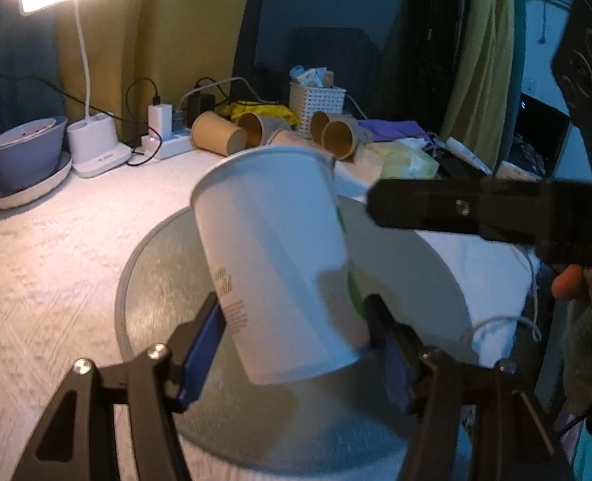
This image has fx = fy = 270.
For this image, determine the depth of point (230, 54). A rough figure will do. Looks like 43 centimetres.
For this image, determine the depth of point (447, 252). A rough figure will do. Looks like 29 centimetres.
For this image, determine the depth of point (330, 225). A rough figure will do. Looks like 10 centimetres.
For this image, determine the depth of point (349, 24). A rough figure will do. Looks like 68 centimetres.
